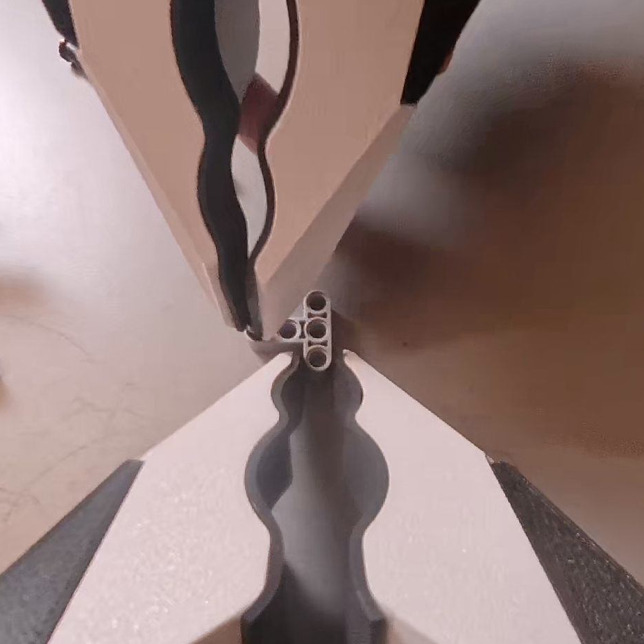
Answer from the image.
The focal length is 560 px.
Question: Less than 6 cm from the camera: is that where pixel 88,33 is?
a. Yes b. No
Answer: b

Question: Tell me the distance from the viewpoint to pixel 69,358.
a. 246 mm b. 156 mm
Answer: b

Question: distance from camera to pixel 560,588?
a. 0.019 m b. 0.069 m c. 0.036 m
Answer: b

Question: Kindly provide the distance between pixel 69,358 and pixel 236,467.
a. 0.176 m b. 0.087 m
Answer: b

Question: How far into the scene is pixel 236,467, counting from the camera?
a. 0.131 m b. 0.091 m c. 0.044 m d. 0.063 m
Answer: b

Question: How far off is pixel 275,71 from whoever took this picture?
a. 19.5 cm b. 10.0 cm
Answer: a

